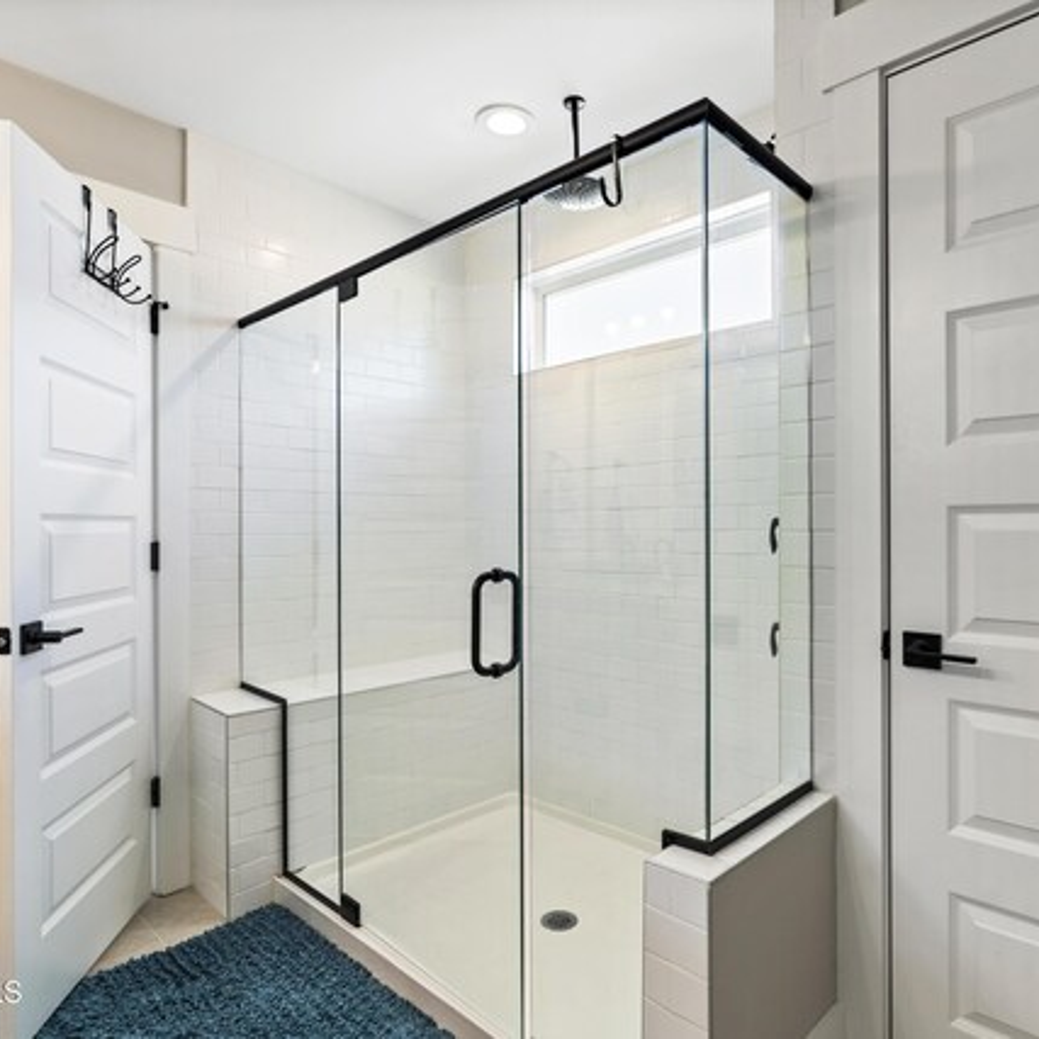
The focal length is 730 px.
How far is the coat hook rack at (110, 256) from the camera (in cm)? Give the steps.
Opposite edges: (80, 187), (153, 302)
True span ~ 40.9 cm
Span in the image = sqrt((153 - 80)**2 + (302 - 187)**2) = 136 px
Distance = focal length * true span / span in the image = 730 * 40.9 / 136 = 219.5 cm
